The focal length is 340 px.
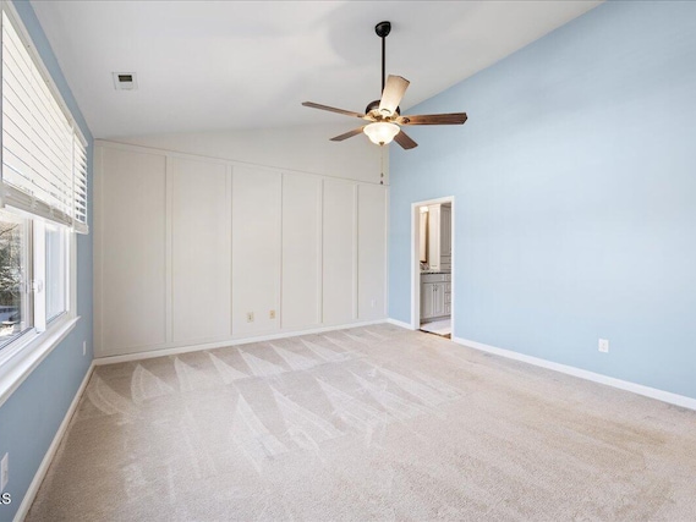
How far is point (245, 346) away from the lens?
433 cm

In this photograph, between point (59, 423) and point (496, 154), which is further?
point (496, 154)

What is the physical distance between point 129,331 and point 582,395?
447cm

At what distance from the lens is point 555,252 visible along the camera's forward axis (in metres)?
3.44

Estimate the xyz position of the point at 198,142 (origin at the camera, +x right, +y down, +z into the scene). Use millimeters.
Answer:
(-1762, -1406, 4158)

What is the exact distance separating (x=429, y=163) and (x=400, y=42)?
6.60 ft

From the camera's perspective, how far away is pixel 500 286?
13.1 ft

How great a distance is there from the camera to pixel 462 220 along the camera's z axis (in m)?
4.42

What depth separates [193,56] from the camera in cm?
245

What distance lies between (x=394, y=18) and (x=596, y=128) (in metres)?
2.09

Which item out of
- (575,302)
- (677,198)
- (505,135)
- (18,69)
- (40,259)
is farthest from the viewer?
(505,135)

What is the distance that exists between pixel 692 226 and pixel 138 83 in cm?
434

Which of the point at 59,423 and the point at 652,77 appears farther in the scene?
the point at 652,77

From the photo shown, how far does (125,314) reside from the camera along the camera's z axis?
3.80 m

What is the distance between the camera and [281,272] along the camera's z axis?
473 centimetres

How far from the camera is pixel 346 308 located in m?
5.32

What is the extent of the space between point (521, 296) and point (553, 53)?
2535 millimetres

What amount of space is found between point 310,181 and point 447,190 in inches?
75.6

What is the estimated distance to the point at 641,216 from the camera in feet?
9.25

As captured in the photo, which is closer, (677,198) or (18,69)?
(18,69)

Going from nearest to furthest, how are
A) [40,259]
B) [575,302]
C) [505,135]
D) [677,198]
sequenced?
[40,259]
[677,198]
[575,302]
[505,135]

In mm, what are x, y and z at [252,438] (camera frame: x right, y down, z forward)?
(-613, 1147, 2252)

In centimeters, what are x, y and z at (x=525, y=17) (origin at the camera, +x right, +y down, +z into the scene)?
(165, -225, 313)
